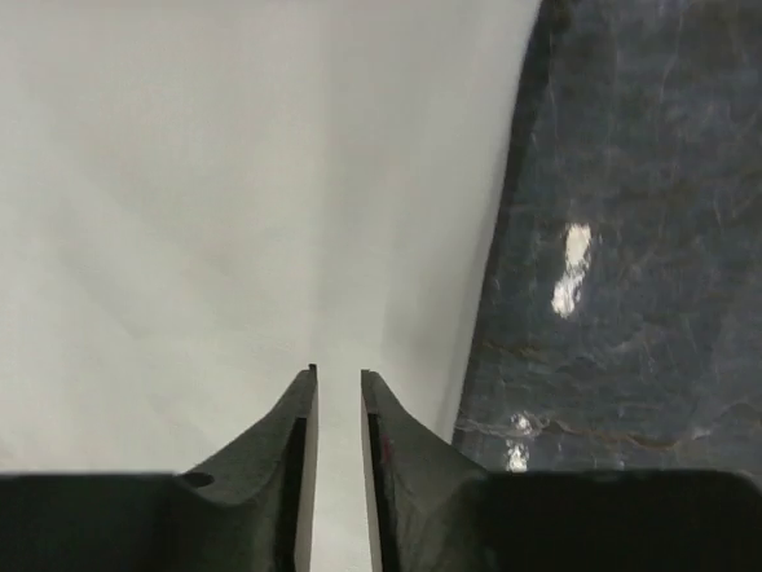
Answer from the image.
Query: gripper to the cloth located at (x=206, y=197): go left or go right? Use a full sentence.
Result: Relative to my fingers, the cloth located at (x=206, y=197) is on my left.
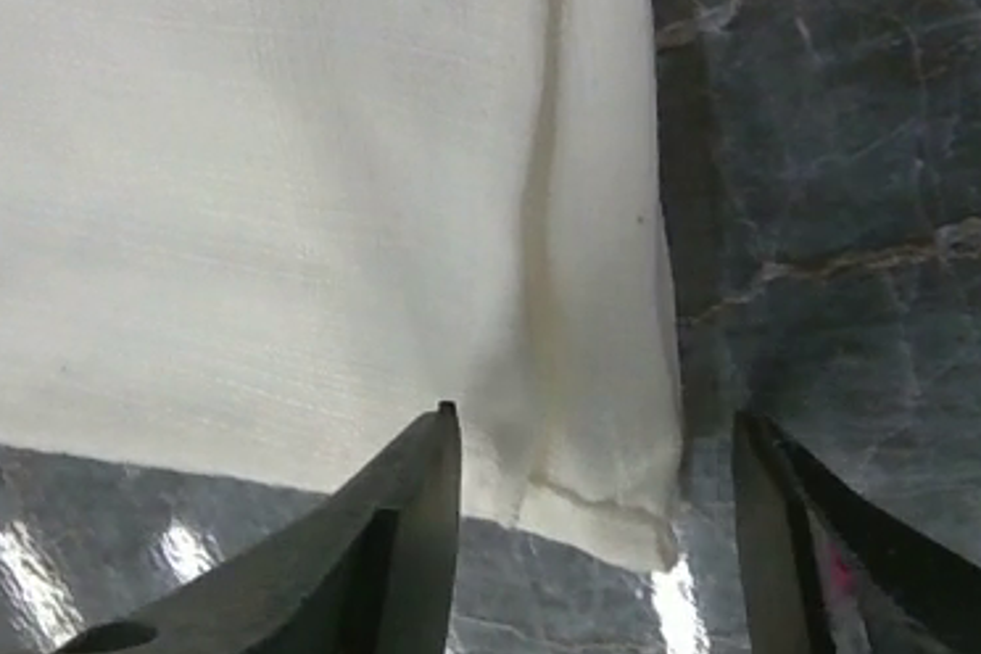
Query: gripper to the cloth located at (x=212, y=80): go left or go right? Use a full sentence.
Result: Relative to my fingers, the cloth located at (x=212, y=80) is on my left.
